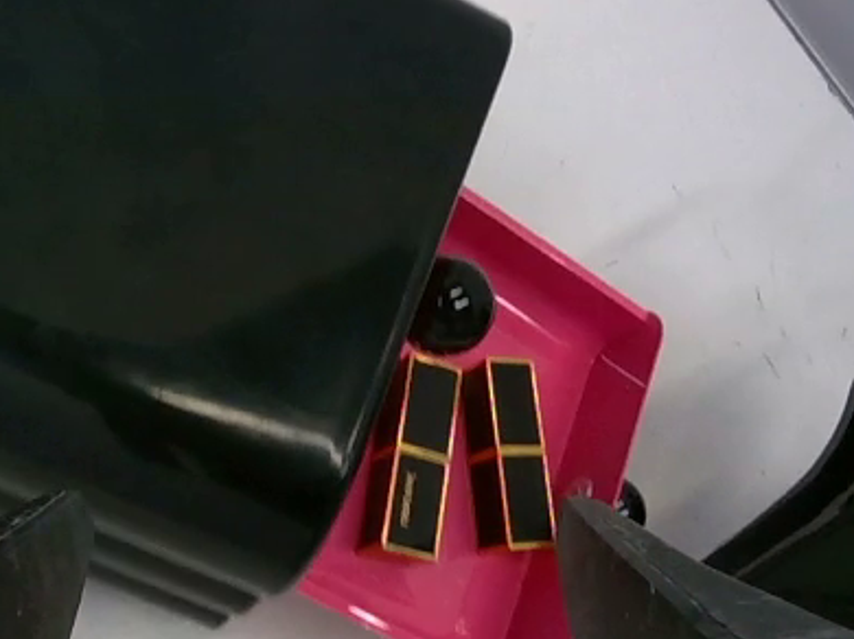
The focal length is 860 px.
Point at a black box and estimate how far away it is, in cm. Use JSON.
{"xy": [513, 510], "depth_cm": 31.8}
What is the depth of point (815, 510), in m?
0.354
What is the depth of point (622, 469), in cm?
32.2
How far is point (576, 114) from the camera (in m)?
0.500
